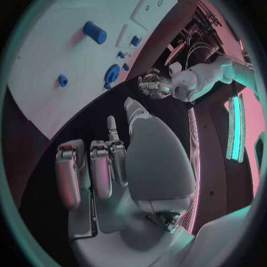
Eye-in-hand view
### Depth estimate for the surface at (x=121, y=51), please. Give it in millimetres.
170 mm from the camera.

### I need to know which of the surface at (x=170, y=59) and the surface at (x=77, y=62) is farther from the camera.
The surface at (x=170, y=59) is more distant.

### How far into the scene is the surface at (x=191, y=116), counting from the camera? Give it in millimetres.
1799 mm, roughly.

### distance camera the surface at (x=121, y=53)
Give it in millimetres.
Depth: 169 mm.

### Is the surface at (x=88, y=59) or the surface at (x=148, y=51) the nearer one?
The surface at (x=88, y=59).

